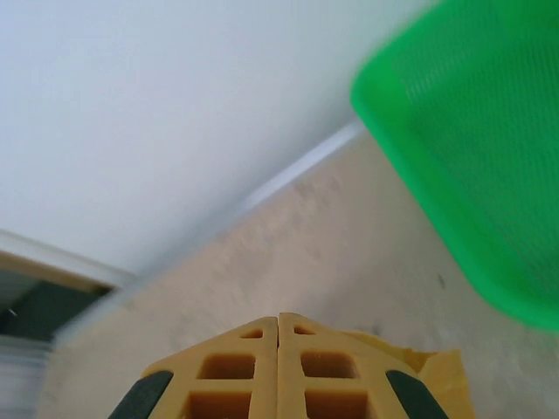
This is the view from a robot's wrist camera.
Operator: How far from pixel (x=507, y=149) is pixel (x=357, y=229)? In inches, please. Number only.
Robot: 7.6
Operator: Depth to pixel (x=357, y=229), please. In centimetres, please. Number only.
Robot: 45.7
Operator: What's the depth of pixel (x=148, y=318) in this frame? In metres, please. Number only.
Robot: 0.650
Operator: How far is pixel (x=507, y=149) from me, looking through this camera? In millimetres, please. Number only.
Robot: 380
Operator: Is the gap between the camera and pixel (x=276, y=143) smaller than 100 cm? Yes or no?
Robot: yes
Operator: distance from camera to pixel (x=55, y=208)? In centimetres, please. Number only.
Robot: 64.2
